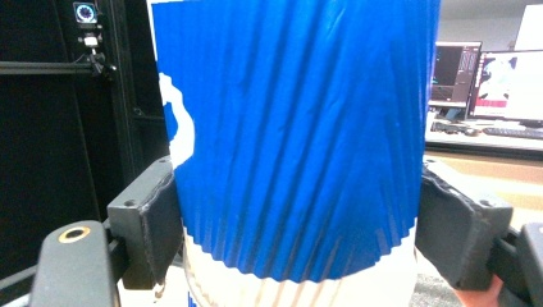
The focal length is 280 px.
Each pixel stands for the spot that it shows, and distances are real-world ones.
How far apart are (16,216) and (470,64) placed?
2.16 meters

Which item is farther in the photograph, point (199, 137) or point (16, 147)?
point (16, 147)

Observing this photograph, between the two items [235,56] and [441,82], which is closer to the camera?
[235,56]

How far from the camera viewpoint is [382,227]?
0.201ft

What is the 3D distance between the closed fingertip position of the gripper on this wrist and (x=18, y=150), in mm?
1238

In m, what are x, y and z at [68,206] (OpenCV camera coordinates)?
(-0.843, 0.223, 1.151)

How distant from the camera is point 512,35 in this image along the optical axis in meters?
3.05

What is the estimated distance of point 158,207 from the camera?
0.07 meters

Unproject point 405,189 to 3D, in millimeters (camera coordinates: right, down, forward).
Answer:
(30, 8, 61)

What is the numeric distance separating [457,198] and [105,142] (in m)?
1.46

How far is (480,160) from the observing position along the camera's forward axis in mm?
1288

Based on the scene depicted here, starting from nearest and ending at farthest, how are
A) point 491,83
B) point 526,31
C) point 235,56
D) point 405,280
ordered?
point 235,56, point 405,280, point 491,83, point 526,31

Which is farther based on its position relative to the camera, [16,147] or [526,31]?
[526,31]

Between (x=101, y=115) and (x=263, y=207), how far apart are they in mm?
1419

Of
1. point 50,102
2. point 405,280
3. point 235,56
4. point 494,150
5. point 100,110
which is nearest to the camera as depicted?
point 235,56

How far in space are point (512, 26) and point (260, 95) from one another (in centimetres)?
423.3

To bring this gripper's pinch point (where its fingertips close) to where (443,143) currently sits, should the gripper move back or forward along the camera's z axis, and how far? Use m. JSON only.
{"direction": "forward", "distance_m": 0.856}

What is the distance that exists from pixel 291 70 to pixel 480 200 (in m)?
0.06

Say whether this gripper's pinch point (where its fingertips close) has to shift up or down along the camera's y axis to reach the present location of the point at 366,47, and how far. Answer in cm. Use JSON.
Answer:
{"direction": "up", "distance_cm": 2.4}

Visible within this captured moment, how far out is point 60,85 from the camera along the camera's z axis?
1.07 metres

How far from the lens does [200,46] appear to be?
0.05 meters

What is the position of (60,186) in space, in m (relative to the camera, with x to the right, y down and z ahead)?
(-0.846, 0.133, 1.113)

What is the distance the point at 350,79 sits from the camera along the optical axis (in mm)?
48

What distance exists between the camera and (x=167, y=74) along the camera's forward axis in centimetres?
5.7

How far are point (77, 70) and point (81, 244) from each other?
132.3 cm

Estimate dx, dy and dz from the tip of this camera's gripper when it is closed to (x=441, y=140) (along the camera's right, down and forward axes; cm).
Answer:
(61.5, -5.4, 90.1)

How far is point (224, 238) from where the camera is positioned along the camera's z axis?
0.06m
